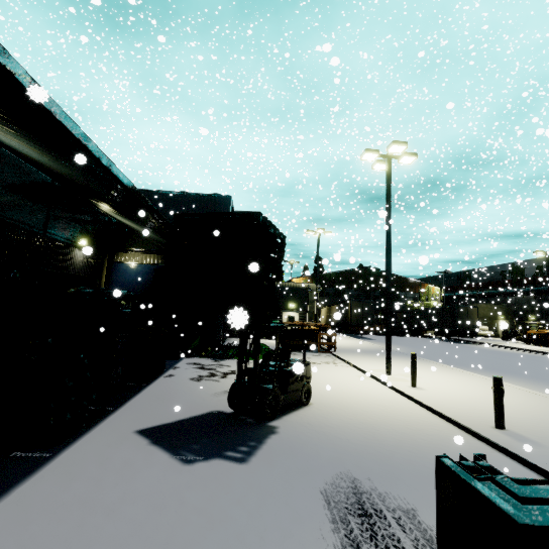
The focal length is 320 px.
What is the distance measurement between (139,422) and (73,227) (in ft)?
42.8

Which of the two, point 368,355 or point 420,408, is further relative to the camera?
point 368,355

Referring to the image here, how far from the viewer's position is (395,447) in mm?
6689

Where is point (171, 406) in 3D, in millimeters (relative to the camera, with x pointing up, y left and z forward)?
(-3431, 2711, 8594)

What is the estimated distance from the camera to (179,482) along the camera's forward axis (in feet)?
16.2

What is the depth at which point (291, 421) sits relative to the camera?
7.90m

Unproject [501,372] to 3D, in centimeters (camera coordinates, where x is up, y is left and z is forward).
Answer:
(-525, -1214, 1757)

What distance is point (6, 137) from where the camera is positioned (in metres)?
8.64

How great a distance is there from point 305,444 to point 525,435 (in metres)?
5.05

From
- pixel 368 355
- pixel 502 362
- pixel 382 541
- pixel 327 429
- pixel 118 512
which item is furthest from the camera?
pixel 502 362

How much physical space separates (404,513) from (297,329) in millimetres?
18266

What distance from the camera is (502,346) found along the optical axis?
33.4m

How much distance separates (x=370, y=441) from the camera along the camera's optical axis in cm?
695

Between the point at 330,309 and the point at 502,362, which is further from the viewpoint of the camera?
the point at 330,309

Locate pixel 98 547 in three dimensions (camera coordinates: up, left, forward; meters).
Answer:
(-2.92, 1.89, 3.59)

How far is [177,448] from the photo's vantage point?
6.11 m

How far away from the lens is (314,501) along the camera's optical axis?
184 inches

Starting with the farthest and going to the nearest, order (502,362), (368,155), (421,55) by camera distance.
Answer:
(502,362) > (368,155) > (421,55)

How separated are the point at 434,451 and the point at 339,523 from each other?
11.1 feet

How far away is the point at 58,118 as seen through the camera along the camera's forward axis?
195 inches

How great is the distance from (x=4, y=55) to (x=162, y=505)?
5993mm

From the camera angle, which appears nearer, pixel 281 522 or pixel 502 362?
pixel 281 522

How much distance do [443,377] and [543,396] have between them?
3.28 m
